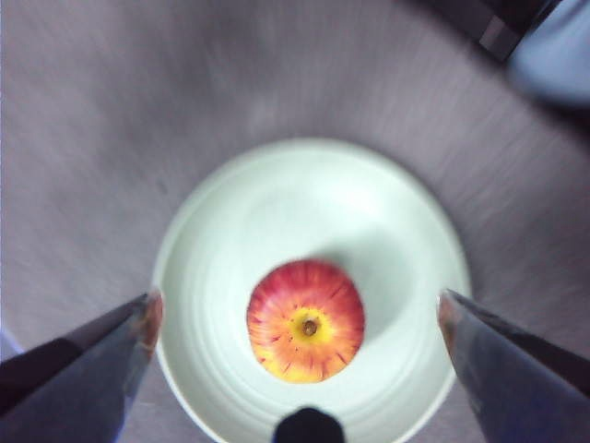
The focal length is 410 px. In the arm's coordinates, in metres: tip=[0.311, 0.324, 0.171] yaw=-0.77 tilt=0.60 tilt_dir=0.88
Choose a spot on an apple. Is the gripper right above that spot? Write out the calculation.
Apple: pixel (306, 320)
Going straight down, the gripper lands at: (309, 306)
Error right in the picture ≈ -0.002 m
Error up in the picture ≈ -0.008 m
Picture right, in the arm's axes = (cos(yaw), sin(yaw)) = (cos(-0.77), sin(-0.77)) = (0.718, -0.696)
Picture up, in the arm's axes = (-sin(yaw), cos(yaw)) = (0.696, 0.718)
Move = error right × picture right + error up × picture up = -0.002 × (0.718, -0.696) + (-0.008) × (0.696, 0.718) = (-0.007, -0.004) m
New position = tip + move = (0.311, 0.324) + (-0.007, -0.004) = (0.304, 0.320) m
Distance to move = √((-0.007)² + (-0.004)²) = 0.008 m
Lined up (within 0.02 m)? 0.008 < 0.02, so yes
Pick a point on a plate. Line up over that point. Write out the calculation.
Plate: pixel (277, 213)
Going straight down, the gripper lands at: (309, 306)
Error right in the picture ≈ -0.024 m
Error up in the picture ≈ 0.063 m
Picture right, in the arm's axes = (cos(yaw), sin(yaw)) = (cos(-0.77), sin(-0.77)) = (0.718, -0.696)
Picture up, in the arm's axes = (-sin(yaw), cos(yaw)) = (0.696, 0.718)
Move = error right × picture right + error up × picture up = -0.024 × (0.718, -0.696) + 0.063 × (0.696, 0.718) = (0.027, 0.062) m
New position = tip + move = (0.311, 0.324) + (0.027, 0.062) = (0.338, 0.386) m
Distance to move = √(0.027² + 0.062²) = 0.068 m
Lined up before moving (within 0.02 m)? 0.068 ≥ 0.02, so no
